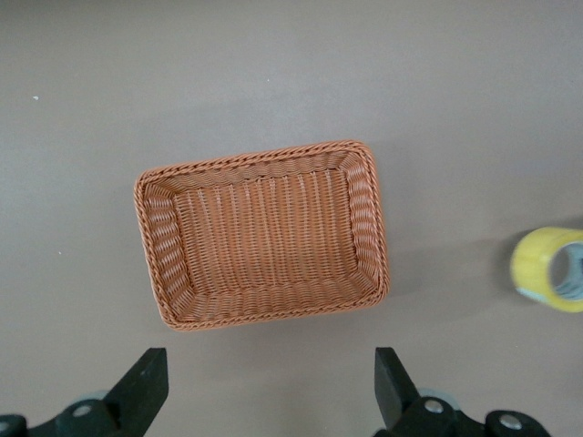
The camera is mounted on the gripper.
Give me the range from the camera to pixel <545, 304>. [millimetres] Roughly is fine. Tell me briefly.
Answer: 581 millimeters, roughly.
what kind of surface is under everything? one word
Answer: Floor
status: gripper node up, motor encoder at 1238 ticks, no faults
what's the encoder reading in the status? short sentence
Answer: The motor encoder reads 1238 ticks.
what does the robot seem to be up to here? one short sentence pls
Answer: It seems to be about to pick something up or move it, possibly putting the tape in the basket.
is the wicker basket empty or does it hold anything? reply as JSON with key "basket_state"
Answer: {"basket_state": "empty"}
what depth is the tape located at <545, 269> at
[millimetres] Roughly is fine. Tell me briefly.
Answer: It's 499 millimeters away.
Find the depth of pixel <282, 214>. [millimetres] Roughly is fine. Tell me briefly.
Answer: That's 556 millimeters.
